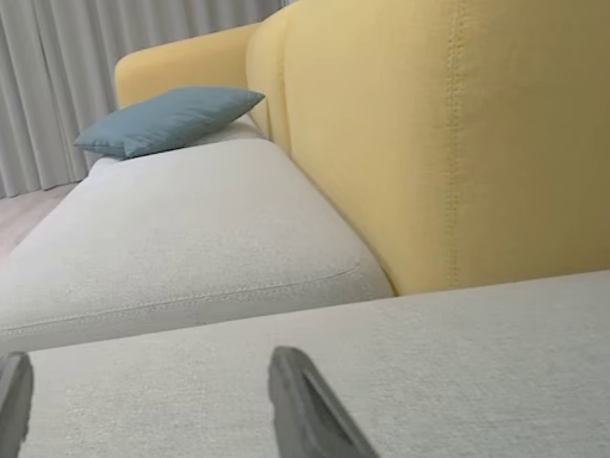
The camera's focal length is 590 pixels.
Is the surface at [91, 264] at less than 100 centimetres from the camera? Yes
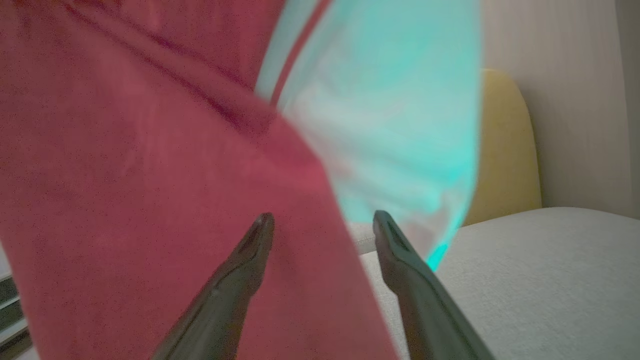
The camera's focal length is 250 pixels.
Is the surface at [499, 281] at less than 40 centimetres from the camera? Yes
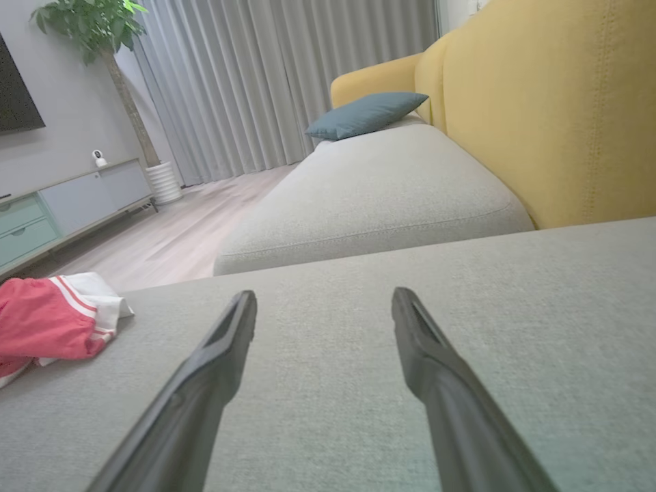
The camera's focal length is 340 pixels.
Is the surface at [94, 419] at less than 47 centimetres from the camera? Yes
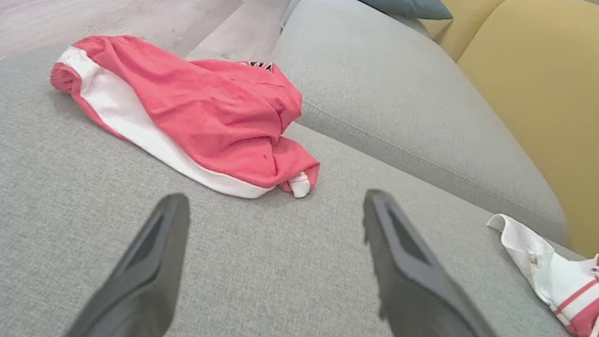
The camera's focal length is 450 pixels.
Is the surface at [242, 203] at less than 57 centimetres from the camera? Yes
